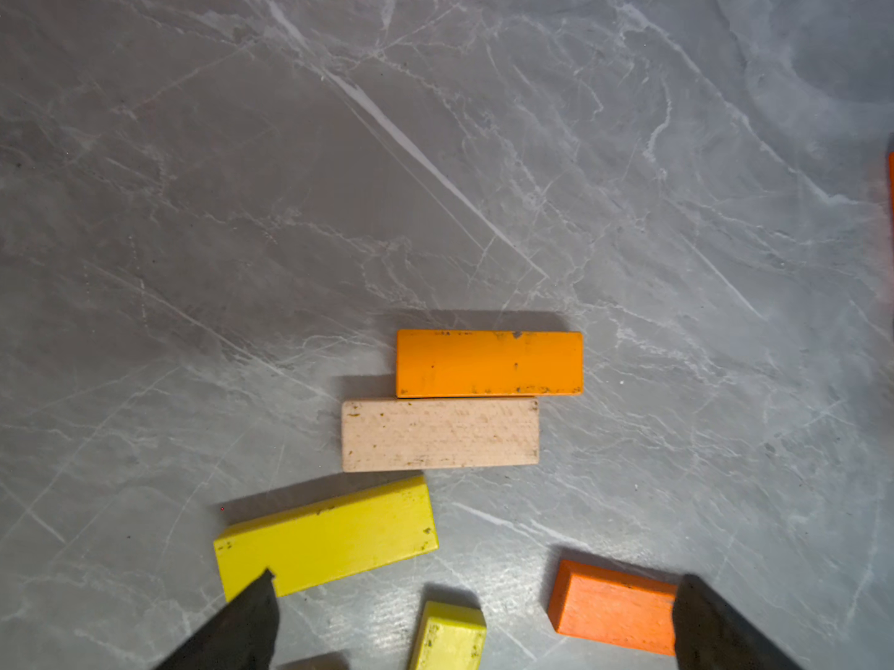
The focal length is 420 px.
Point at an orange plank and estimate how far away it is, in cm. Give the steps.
Location: (449, 361)
Edge pixels: (396, 363), (582, 363)
Span in the image = 582 − 396 = 186 px
Real span ≈ 8.5 cm
Depth = focal length × real span ÷ span in the image = 420 × 8.5 ÷ 186 = 19.2 cm
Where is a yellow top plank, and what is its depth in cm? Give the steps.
Location: (350, 534)
Edge pixels: (316, 504), (336, 578)
Span in the image = √((336 − 316)² + (578 − 504)²) = 77 px
Real span ≈ 3.2 cm
Depth = focal length × real span ÷ span in the image = 420 × 3.2 ÷ 77 = 17.5 cm
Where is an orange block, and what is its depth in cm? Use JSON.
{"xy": [609, 606], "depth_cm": 20.1}
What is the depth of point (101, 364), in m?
0.174
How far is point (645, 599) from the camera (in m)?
0.204
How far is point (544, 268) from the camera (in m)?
0.205
